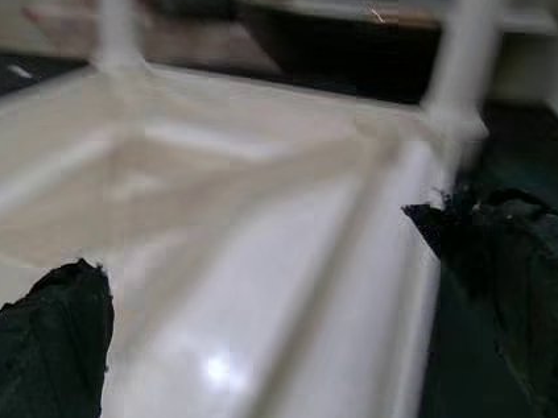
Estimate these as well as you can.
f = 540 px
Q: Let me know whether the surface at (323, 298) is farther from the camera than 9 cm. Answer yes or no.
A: Yes
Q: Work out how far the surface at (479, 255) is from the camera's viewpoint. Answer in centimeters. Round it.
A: 9 cm
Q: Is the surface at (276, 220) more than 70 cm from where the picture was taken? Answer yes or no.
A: No
